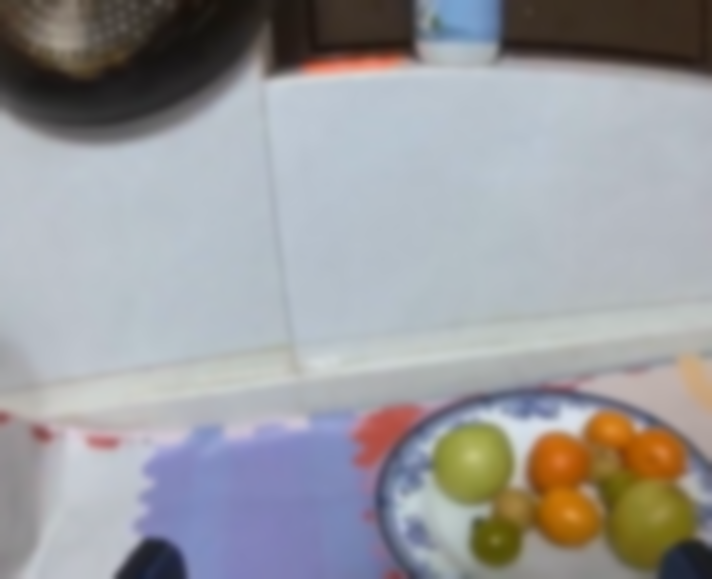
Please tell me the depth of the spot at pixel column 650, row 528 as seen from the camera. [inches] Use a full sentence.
The camera is 10.0in from the spot at pixel column 650, row 528.
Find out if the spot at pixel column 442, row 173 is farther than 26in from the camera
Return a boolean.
false
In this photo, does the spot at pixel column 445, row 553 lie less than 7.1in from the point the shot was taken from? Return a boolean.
false
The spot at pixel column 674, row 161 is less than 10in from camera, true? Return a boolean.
false
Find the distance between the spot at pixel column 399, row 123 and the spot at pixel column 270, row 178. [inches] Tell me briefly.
About 3.5in, straight-line.
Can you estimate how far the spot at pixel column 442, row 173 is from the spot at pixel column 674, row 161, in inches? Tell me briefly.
Looks like 7.3in.
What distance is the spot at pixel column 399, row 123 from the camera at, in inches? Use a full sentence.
The camera is 14.5in from the spot at pixel column 399, row 123.
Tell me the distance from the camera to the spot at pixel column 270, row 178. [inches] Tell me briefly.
It's roughly 14.7in from the lens.
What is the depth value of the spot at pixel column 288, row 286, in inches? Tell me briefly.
Somewhere near 15.9in.
